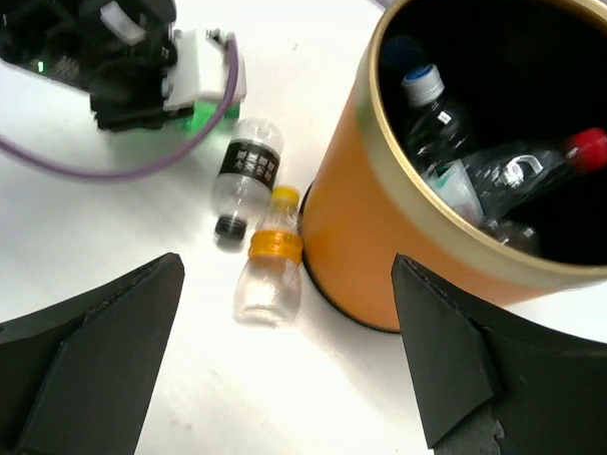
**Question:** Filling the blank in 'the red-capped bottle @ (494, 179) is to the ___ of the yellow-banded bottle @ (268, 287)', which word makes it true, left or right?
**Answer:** Right.

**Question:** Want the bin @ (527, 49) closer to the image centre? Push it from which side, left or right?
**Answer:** Right.

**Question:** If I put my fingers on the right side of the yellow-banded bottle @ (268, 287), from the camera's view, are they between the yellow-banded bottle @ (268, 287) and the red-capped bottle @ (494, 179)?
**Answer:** Yes.

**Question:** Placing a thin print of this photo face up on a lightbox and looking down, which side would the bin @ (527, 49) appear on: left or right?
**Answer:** Right.

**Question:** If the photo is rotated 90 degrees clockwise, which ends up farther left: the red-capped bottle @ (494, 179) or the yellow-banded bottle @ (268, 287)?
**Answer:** The yellow-banded bottle.

